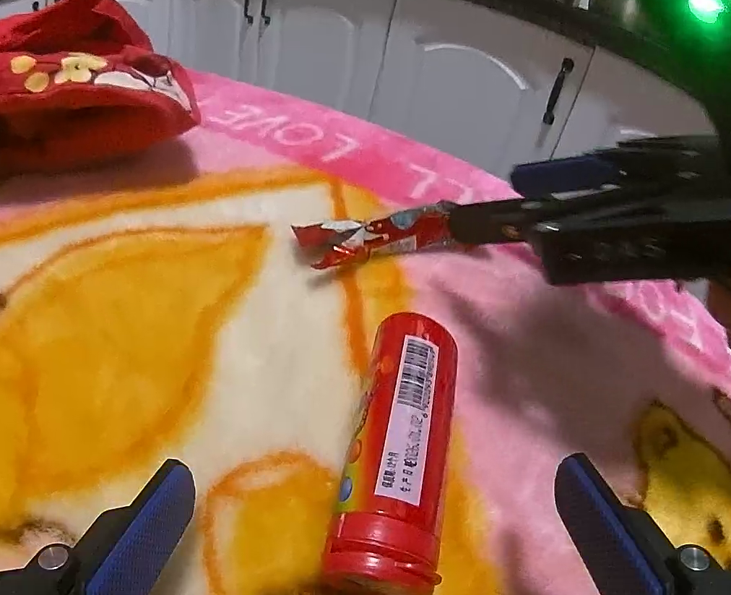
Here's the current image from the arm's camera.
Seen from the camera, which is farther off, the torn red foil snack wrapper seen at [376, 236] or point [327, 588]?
torn red foil snack wrapper seen at [376, 236]

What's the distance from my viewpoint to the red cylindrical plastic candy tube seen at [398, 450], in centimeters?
11.1

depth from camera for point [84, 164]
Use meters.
0.238

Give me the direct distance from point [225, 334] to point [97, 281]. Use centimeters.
6.9

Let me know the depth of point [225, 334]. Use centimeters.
16.7

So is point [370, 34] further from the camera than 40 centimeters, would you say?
Yes.

